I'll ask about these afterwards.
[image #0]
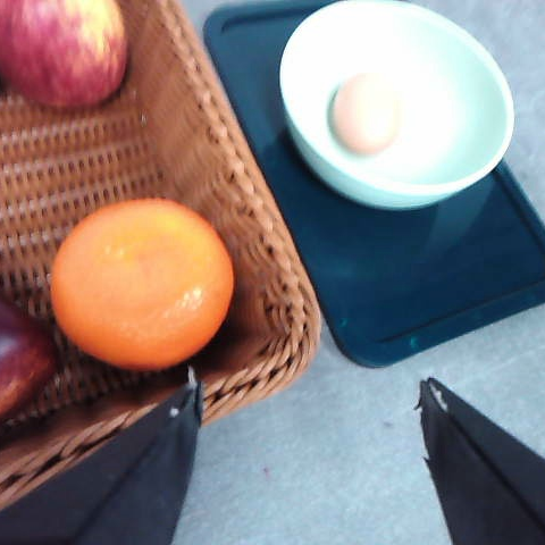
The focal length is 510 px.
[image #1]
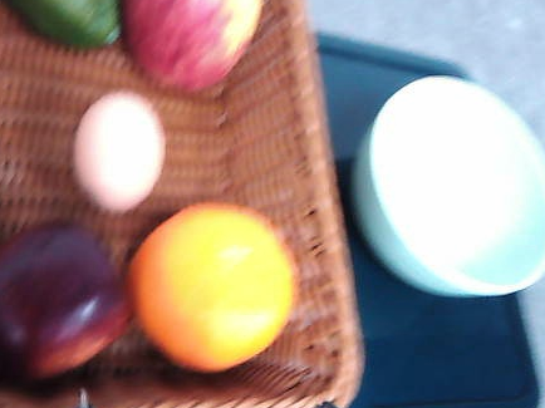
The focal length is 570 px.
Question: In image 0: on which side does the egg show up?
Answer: Right.

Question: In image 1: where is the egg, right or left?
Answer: Left.

